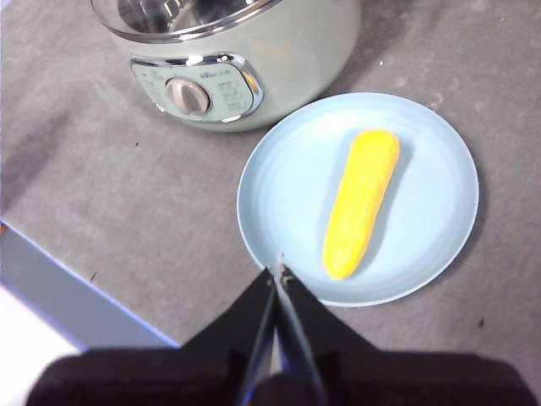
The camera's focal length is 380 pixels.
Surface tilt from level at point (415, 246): 3°
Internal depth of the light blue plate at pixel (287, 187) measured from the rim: 19 millimetres
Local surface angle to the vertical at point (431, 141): 57°
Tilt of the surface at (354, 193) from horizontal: 4°
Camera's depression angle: 59°
